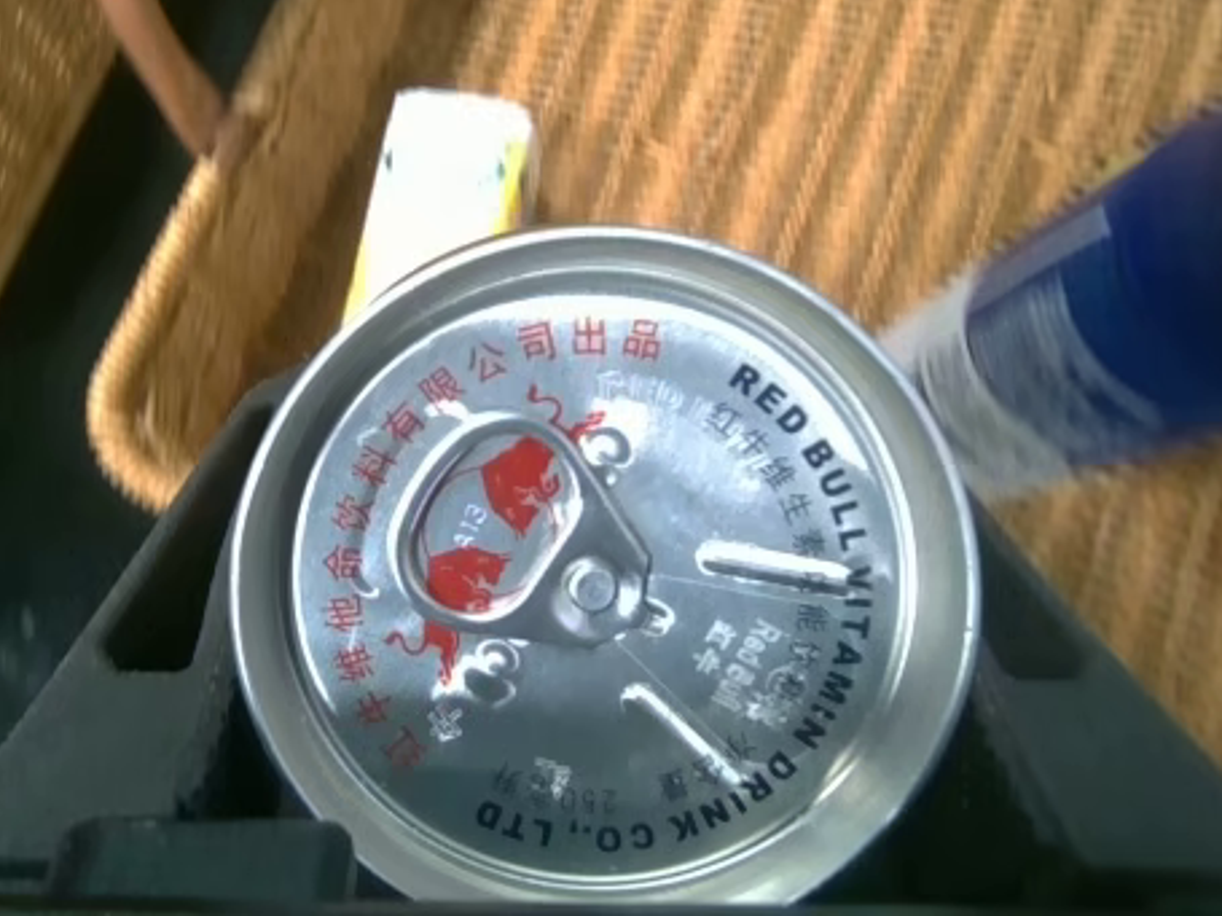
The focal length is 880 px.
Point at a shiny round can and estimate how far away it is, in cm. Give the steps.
Position in the image: (602, 549)
Edge pixels: (235, 565), (976, 565)
Apparent size = 976 − 235 = 741 px
Actual size ≈ 6.9 cm
Depth = focal length × actual size ÷ apparent size = 880 × 6.9 ÷ 741 = 8.2 cm
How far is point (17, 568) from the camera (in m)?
0.278
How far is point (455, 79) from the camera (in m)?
0.290
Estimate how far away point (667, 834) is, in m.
0.078
